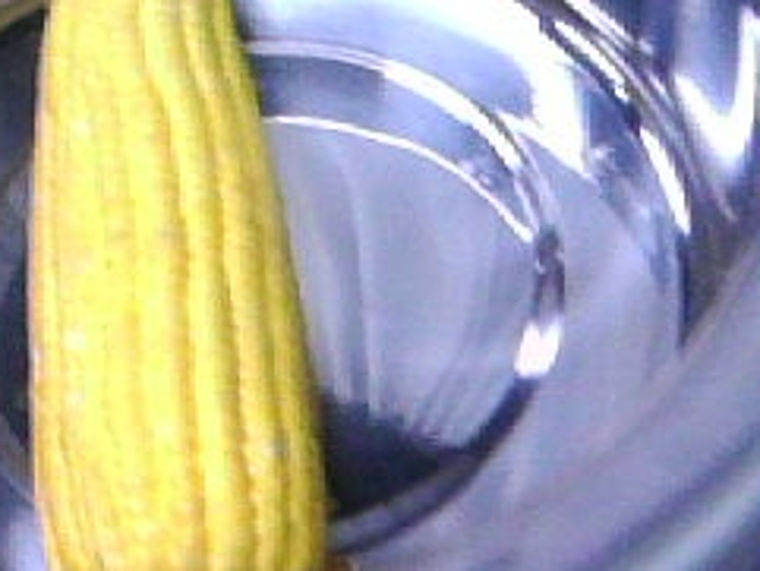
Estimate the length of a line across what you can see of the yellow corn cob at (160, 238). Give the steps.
Real size ~ 4.8 cm
Edges: (29, 251), (284, 226)
Size in pixels = sqrt((284 - 29)**2 + (251 - 226)**2) = 256 px
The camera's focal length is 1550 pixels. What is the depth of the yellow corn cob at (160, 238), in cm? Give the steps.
Distance from the camera = focal length * real size / size in pixels = 1550 * 4.8 / 256 = 29.1 cm
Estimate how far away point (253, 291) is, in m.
0.291
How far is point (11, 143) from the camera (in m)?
0.356
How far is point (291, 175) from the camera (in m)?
0.375
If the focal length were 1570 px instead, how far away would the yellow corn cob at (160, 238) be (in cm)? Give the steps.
Distance from the camera = focal length * real size / size in pixels = 1570 * 4.8 / 256 = 29.4 cm
